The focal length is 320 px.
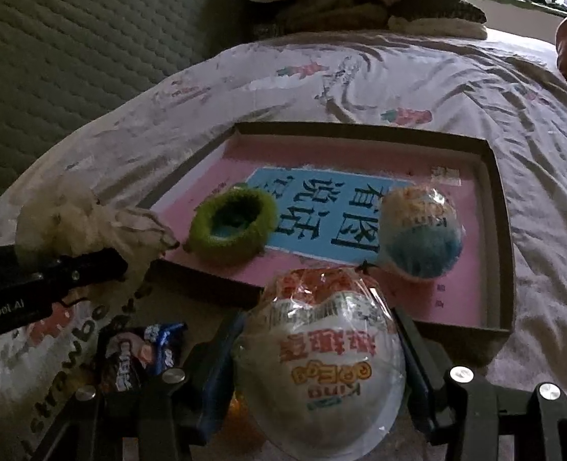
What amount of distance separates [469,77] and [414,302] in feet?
1.660

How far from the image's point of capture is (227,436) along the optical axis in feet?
0.467

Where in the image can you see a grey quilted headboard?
(66, 45)

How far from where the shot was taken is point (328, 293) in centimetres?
10.0

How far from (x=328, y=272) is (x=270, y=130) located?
0.300 metres

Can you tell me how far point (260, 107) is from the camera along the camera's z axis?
0.478 m

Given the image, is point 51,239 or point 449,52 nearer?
point 51,239

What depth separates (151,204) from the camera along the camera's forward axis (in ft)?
0.956

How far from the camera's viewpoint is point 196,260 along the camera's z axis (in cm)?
24.5

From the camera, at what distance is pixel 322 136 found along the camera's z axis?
34.7 centimetres

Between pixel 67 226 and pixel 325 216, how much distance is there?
191 millimetres

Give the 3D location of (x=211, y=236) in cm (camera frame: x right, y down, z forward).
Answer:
(-5.6, 0.5, 24.0)

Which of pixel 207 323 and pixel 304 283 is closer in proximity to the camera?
pixel 304 283

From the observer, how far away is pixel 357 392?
0.075 m

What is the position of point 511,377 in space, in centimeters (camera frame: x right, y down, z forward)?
(12.4, 8.3, 12.7)

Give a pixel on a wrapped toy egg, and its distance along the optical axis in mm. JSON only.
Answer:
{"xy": [322, 366], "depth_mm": 78}

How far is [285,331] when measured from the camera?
0.087m

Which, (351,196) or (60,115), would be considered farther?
(60,115)

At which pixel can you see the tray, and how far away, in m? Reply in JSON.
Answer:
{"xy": [496, 193], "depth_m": 0.213}

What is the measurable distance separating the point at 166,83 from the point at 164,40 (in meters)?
0.273
